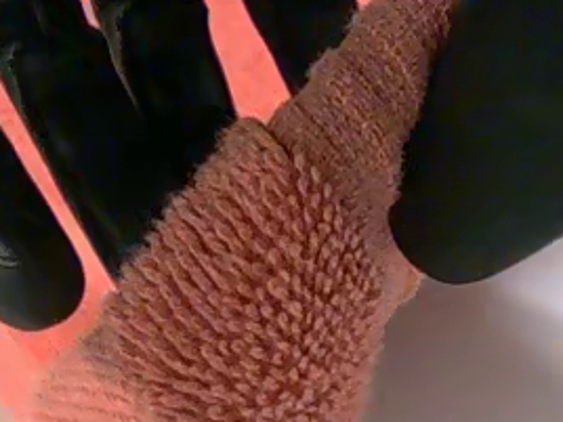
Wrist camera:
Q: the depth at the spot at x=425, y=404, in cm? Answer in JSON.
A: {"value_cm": 19.4}
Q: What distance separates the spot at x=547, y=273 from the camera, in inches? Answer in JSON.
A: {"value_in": 7.7}
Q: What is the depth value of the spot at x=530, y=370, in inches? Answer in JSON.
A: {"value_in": 7.4}
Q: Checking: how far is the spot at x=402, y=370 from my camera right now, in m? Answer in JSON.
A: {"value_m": 0.200}
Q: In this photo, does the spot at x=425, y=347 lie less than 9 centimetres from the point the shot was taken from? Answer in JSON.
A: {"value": false}
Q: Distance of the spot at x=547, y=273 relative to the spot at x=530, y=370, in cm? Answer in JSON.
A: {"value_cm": 2.3}
